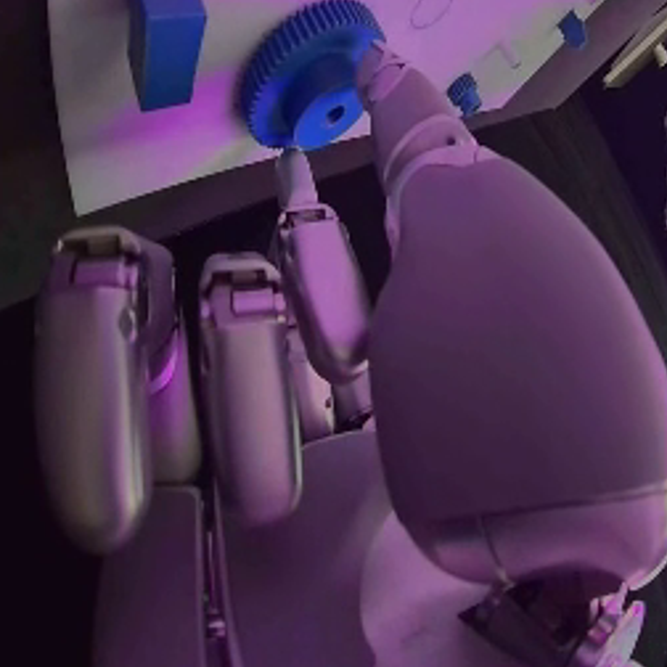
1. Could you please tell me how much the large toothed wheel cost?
Can't tell from the photo
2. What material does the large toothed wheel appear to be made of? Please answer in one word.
Plastic
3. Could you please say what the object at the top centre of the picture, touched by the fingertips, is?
A large blue gear
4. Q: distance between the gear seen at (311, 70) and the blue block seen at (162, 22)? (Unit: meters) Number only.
0.066
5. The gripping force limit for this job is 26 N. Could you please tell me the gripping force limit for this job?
26 N
